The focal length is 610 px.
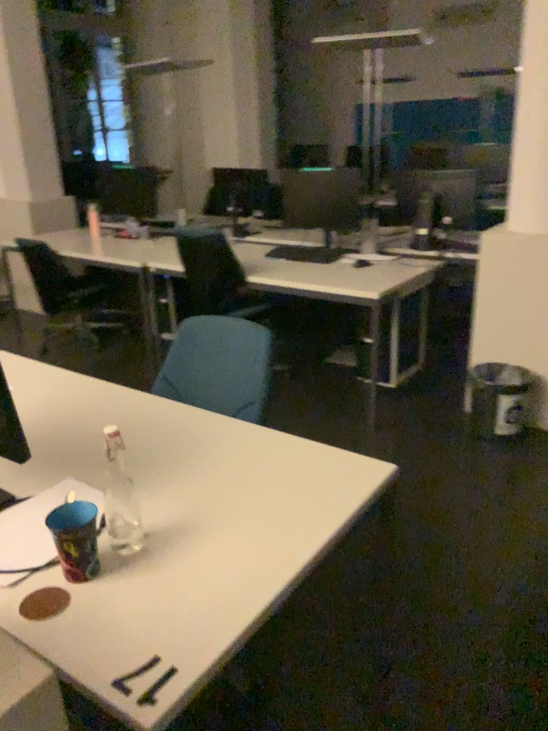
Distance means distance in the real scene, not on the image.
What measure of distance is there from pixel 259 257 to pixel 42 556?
9.19 feet

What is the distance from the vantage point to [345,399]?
3473 millimetres

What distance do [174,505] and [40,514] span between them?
274 mm

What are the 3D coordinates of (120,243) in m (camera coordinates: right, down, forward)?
(-1.12, -0.84, 4.48)

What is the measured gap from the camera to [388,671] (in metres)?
1.74

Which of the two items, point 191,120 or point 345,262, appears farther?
point 191,120

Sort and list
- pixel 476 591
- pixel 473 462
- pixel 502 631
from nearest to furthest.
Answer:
pixel 502 631
pixel 476 591
pixel 473 462

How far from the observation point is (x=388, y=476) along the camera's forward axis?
1419mm

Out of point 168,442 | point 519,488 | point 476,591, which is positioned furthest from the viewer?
point 519,488

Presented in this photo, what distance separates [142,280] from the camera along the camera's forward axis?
3908mm

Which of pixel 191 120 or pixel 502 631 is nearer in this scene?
pixel 502 631

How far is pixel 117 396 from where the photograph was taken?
72.0 inches

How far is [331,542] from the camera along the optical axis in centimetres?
121

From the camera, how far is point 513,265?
2.92m

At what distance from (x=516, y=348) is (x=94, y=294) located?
291 cm

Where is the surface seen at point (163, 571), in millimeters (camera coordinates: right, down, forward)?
(-199, 385, 1101)

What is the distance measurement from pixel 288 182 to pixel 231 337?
2278 millimetres

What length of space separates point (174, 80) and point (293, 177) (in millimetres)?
1341

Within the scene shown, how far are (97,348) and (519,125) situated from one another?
3099 millimetres

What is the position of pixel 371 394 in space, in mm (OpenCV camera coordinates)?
(538, 200, 3340)

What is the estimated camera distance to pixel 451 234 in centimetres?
379

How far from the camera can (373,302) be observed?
3.11m

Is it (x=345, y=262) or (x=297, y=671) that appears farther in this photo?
(x=345, y=262)
